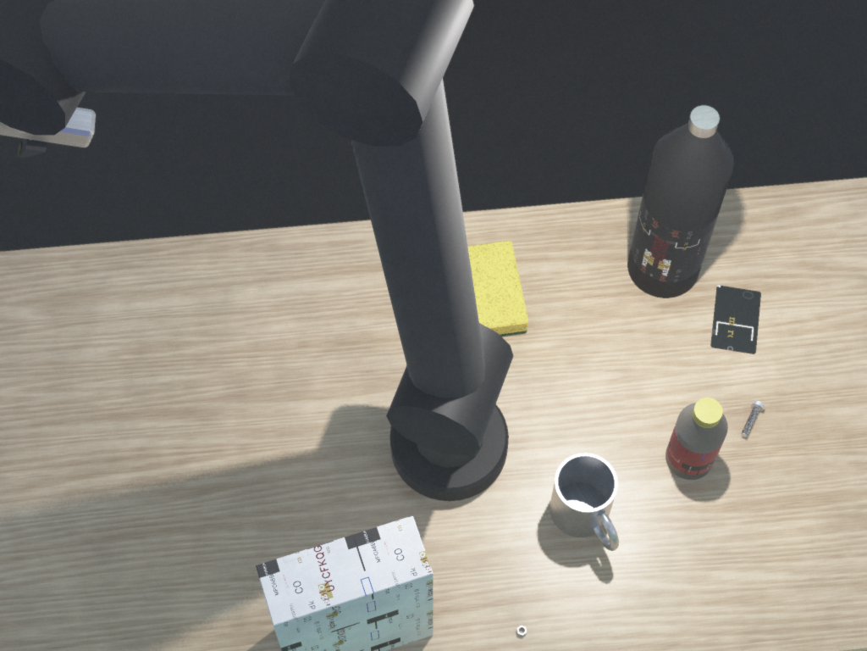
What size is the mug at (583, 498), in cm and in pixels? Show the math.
Actual size ≈ 9.5 cm
Edges: (583, 453), (584, 536)
Size in pixels = √((584 − 583)² + (536 − 453)²) = 83 px
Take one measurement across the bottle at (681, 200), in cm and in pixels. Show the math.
Actual size ≈ 8.5 cm
Edges: (644, 189), (718, 212)
Size in pixels = √((718 − 644)² + (212 − 189)²) = 77 px
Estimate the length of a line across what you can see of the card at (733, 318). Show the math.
Actual size ≈ 5.2 cm
Edges: (714, 317), (758, 321)
Size in pixels = √((758 − 714)² + (321 − 317)²) = 44 px
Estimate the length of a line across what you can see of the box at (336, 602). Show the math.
Actual size ≈ 15.7 cm
Edges: (273, 623), (432, 572)
Size in pixels = √((432 − 273)² + (623 − 572)²) = 167 px
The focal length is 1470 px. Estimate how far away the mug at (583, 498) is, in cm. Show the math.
Depth = focal length × actual size / size in pixels = 1470 × 9.5 / 83 = 168.3 cm
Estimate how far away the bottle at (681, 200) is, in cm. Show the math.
Depth = focal length × actual size / size in pixels = 1470 × 8.5 / 77 = 162.3 cm
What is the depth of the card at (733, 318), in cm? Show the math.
Depth = focal length × actual size / size in pixels = 1470 × 5.2 / 44 = 173.7 cm
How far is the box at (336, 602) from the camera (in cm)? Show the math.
Depth = focal length × actual size / size in pixels = 1470 × 15.7 / 167 = 138.2 cm
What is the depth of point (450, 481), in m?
1.637
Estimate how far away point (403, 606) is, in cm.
146.4
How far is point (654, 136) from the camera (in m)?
2.776
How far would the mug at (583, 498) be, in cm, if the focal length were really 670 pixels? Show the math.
Depth = focal length × actual size / size in pixels = 670 × 9.5 / 83 = 76.7 cm
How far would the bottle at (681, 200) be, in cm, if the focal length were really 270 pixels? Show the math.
Depth = focal length × actual size / size in pixels = 270 × 8.5 / 77 = 29.8 cm
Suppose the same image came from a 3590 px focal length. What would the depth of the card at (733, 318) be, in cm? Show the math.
Depth = focal length × actual size / size in pixels = 3590 × 5.2 / 44 = 424.3 cm
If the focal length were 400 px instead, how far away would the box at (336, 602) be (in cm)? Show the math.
Depth = focal length × actual size / size in pixels = 400 × 15.7 / 167 = 37.6 cm
